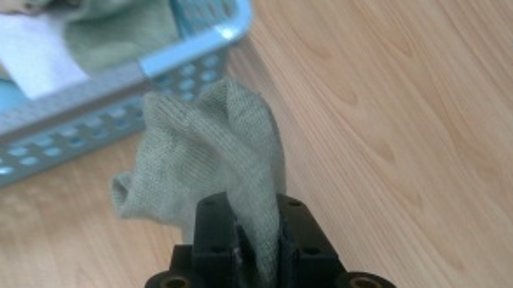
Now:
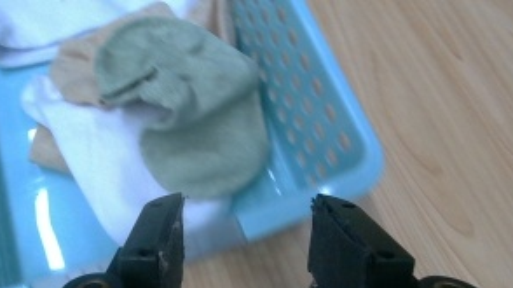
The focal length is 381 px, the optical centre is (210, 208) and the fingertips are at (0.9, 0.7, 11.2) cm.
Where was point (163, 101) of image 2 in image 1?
out of view
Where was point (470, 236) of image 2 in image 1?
[354, 104]
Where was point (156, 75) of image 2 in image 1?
out of view
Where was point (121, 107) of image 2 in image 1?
[45, 12]
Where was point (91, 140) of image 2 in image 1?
[21, 41]
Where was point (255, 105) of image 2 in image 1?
[165, 7]
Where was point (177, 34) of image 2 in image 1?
out of view
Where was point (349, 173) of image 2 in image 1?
[227, 23]
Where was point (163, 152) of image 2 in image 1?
[85, 46]
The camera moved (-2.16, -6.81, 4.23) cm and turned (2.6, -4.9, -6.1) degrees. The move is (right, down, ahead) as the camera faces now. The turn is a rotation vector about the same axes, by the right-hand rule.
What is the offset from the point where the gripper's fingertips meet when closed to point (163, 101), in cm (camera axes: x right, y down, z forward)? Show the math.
Match in image 1: out of view, so can't triangulate
Depth ~ 17.5 cm
Right of the camera = (x - centre x) * depth / focal length = (163 - 210) * 17.5 / 381 = -2.2 cm
Down from the camera = (y - centre y) * depth / focal length = (101 - 208) * 17.5 / 381 = -4.9 cm
Offset = (right, down, depth) - fingertips = (-2.2, -4.9, 17.5) - (0.9, 0.7, 11.2) = (-3.1, -5.6, 6.3) cm
Between the fingers? no
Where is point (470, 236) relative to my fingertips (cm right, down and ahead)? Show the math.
Match in image 1: (354, 104)
Lens distortion: small
With the camera's turn undone = (354, 104) rotated by (-2.6, 4.9, 6.1) degrees = (401, 137)
Parallax in y = 137 - 236 = -99 px
Pixels from centre = 137 - 208 = -71 px
Depth = (focal length * move down - pixels from centre * move ahead) / parallax = (381 * (-6.81) - (-71) * 4.23) / (-99) = (-2594.61 - (-300.33)) / (-99) = -2294.28 / (-99) = 23.2 cm
Right of the camera = (x - centre x) * depth / focal length = (470 - 210) * 23.2 / 381 = 15.8 cm
Down from the camera = (y - centre y) * depth / focal length = (236 - 208) * 23.2 / 381 = 1.7 cm
Offset = (right, down, depth) - fingertips = (15.8, 1.7, 23.2) - (0.9, 0.7, 11.2) = (14.9, 1.0, 12.0) cm
Between the fingers? no
